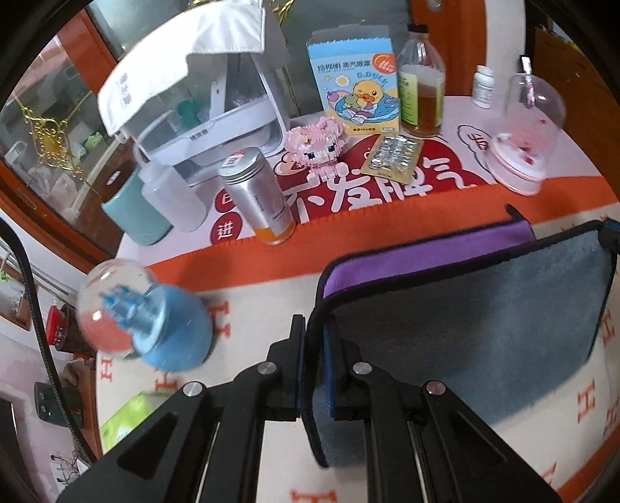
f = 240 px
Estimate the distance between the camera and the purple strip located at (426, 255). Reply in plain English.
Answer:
The camera sees the purple strip located at (426, 255) at a depth of 22.8 cm.
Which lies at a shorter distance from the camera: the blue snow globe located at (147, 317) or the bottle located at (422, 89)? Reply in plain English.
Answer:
When the blue snow globe located at (147, 317) and the bottle located at (422, 89) are compared by distance to the camera, the closer is the blue snow globe.
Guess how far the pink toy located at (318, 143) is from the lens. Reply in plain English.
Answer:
The pink toy located at (318, 143) appears at a camera distance of 27.4 cm.
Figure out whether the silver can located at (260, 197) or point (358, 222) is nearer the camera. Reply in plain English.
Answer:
Of point (358, 222) and the silver can located at (260, 197), the camera is closer to the silver can located at (260, 197).
